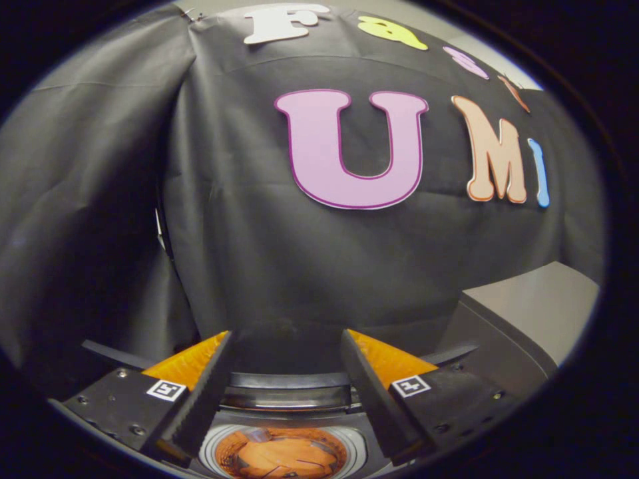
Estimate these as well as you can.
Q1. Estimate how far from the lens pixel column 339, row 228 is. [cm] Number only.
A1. 34.6

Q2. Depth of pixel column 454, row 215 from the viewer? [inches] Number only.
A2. 13.3

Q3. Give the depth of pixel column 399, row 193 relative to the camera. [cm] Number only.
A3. 33.1

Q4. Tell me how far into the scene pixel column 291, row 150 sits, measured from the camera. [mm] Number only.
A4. 314

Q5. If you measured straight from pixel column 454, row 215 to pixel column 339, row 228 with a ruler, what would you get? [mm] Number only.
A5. 215

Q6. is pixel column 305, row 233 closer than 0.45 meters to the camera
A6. yes

